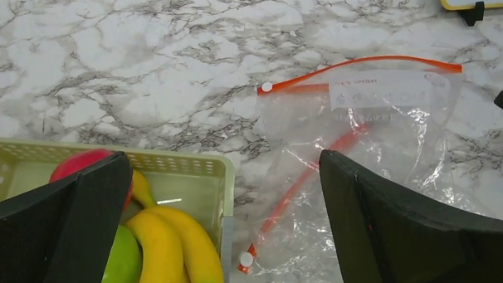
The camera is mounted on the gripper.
Prompt: How far does the TCP still need to travel forward to reach the level of the zipper?
Response: 25.0 cm

Prompt: does the gripper need to shift right to line up with the bag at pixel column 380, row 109
Yes or no?
Response: yes

Prompt: Along the gripper's pointing direction, how far is the fingertip plane from the bag?
Response: 16.1 cm

Prompt: If the gripper were to line up with the zipper, would it shift left or right?
Response: right

